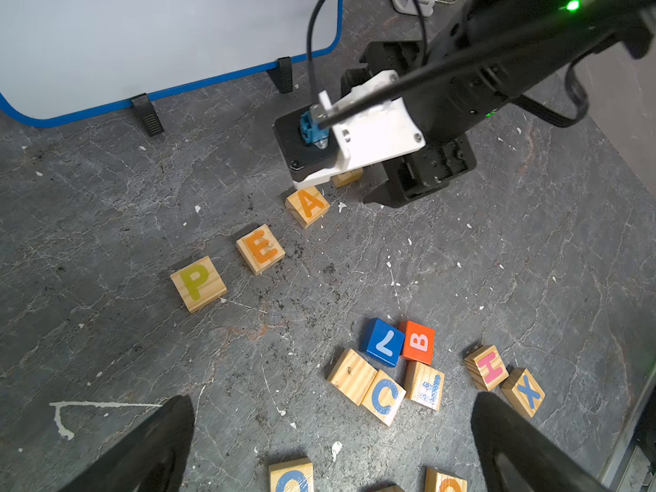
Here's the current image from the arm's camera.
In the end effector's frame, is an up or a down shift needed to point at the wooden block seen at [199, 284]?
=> Down
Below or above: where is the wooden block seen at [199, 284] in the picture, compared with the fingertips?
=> Above
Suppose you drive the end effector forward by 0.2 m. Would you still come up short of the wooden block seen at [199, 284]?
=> No
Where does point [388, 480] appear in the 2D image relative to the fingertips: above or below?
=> Below
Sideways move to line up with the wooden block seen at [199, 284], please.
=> 0.100 m to the left
